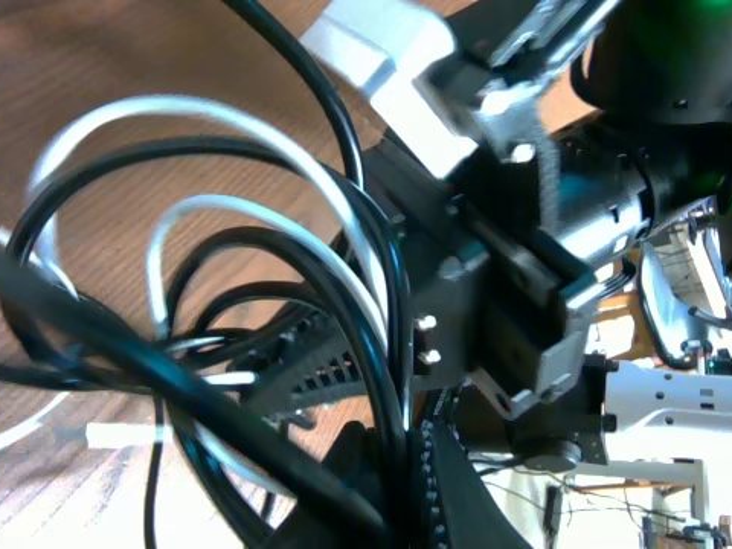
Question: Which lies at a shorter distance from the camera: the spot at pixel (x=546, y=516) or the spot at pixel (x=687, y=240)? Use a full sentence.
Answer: Between the spot at pixel (x=687, y=240) and the spot at pixel (x=546, y=516), the nearer to the camera turns out to be the spot at pixel (x=687, y=240).

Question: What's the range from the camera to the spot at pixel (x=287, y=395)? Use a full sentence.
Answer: The camera is separated from the spot at pixel (x=287, y=395) by 15.9 cm.

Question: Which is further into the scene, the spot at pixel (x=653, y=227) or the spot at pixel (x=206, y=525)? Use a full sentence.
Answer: In this photo, of the spot at pixel (x=653, y=227) and the spot at pixel (x=206, y=525), the more distant one is the spot at pixel (x=206, y=525).

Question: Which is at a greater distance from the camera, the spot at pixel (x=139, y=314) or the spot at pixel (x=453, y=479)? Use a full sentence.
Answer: From the camera's viewpoint, the farther of the spot at pixel (x=139, y=314) and the spot at pixel (x=453, y=479) is the spot at pixel (x=139, y=314).

